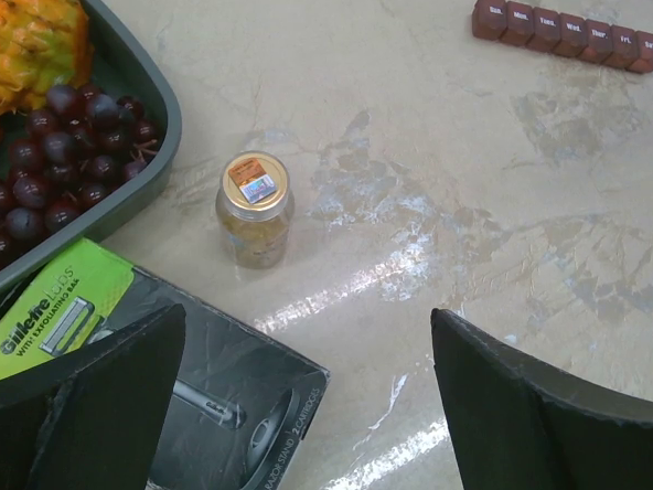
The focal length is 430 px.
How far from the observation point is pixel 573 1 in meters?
0.474

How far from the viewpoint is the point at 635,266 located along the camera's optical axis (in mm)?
372

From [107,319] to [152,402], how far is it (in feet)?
0.496

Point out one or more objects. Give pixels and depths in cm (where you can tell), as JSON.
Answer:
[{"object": "pills", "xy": [567, 33], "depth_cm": 42.4}, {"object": "small clear bottle", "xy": [255, 212]}, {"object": "fruit bowl", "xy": [152, 99], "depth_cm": 30.9}, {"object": "black razor box", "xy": [236, 397], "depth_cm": 24.4}]

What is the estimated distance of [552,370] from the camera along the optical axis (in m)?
0.091

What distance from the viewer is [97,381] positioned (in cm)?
9.0

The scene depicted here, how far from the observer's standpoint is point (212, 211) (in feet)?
1.099

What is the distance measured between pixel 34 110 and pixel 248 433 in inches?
9.59

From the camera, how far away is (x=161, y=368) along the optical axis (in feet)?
0.412

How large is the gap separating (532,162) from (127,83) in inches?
13.97

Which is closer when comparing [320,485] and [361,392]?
[320,485]

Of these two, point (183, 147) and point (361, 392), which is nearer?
point (361, 392)

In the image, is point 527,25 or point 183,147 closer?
point 183,147

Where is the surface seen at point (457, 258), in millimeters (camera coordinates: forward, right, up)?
(351, 107, -11)

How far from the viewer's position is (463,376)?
0.112 meters

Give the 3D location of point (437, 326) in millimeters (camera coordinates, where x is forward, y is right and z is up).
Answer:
(139, 36, -26)

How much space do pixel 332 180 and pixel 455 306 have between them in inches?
5.58

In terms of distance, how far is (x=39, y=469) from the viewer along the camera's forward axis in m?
0.072
